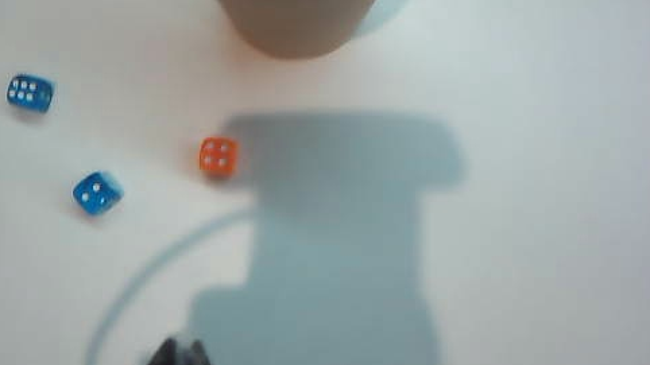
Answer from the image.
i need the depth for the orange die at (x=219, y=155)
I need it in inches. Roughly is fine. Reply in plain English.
About 8 in.

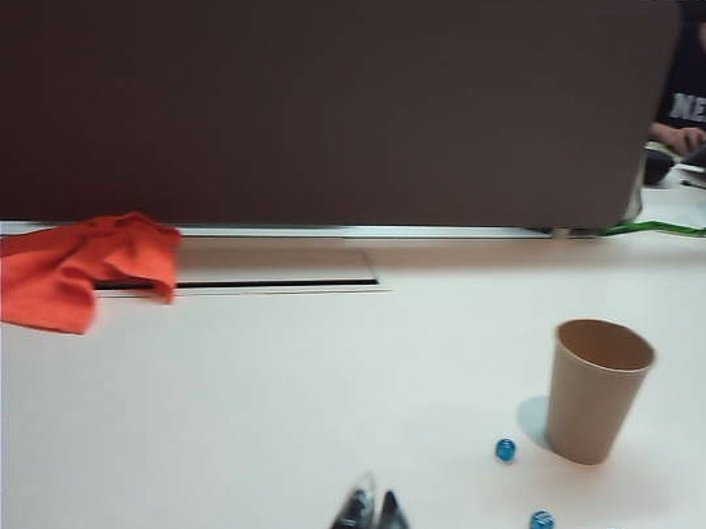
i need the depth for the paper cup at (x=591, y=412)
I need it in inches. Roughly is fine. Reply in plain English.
About 17 in.

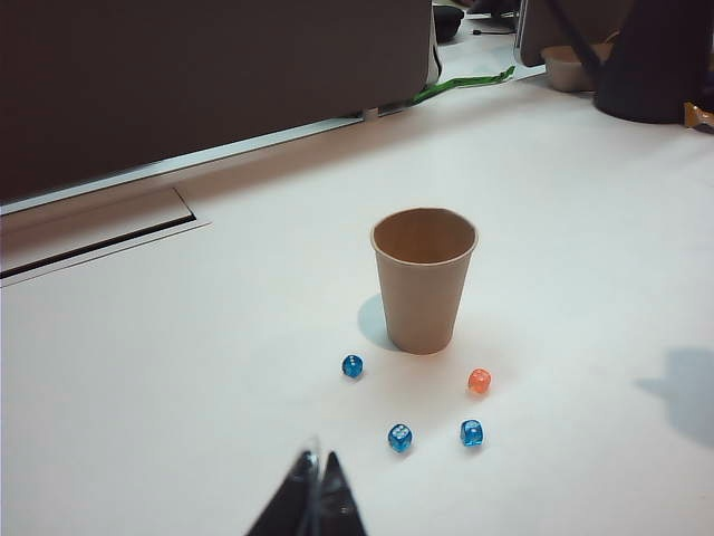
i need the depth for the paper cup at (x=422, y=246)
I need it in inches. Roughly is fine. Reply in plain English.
About 15 in.

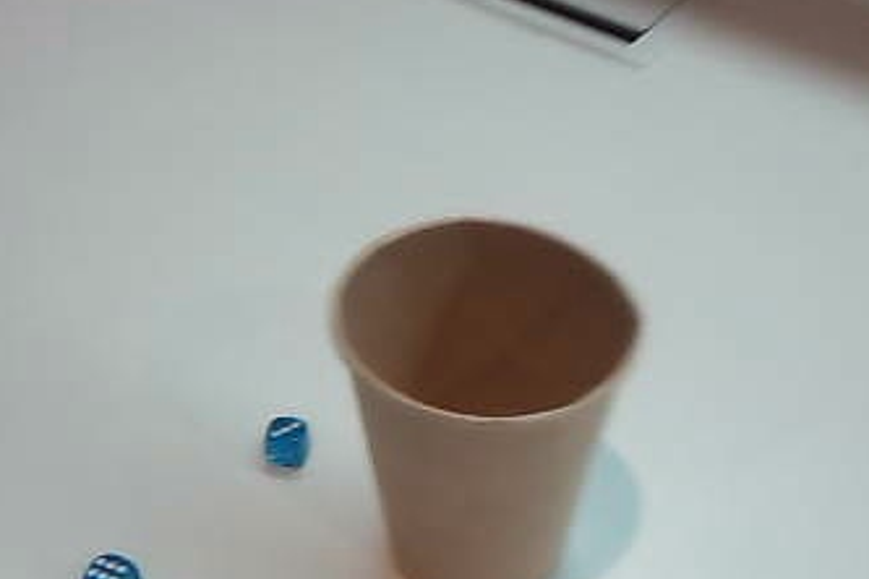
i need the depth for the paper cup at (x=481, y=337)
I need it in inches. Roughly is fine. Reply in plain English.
About 13 in.

